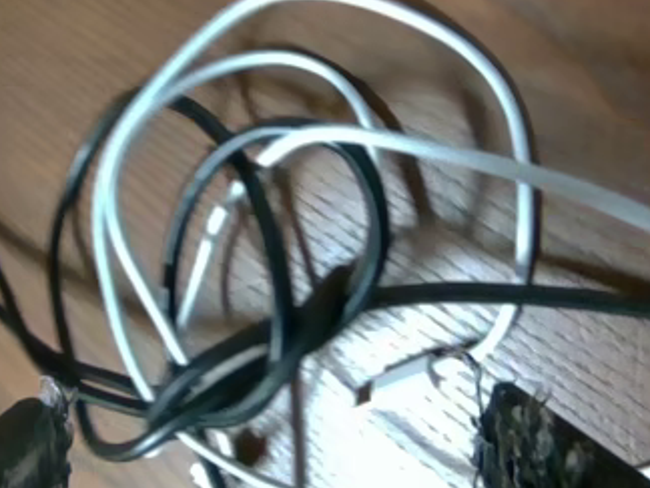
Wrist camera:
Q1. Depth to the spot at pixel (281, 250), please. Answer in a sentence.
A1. The range from the camera to the spot at pixel (281, 250) is 16.8 centimeters.

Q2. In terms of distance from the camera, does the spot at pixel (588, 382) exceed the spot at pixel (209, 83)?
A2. no

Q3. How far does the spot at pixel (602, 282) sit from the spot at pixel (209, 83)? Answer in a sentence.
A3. The actual distance between the spot at pixel (209, 83) and the spot at pixel (602, 282) is close to 11.0 centimeters.

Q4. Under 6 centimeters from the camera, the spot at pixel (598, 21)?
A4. no

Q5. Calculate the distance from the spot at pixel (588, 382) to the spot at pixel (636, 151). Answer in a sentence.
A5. The estimated distance from the spot at pixel (636, 151) to the spot at pixel (588, 382) is 5.0 centimeters.

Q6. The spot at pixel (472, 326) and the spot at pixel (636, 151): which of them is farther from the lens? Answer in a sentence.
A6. Between the spot at pixel (472, 326) and the spot at pixel (636, 151), the object deeper in the scene is the spot at pixel (472, 326).

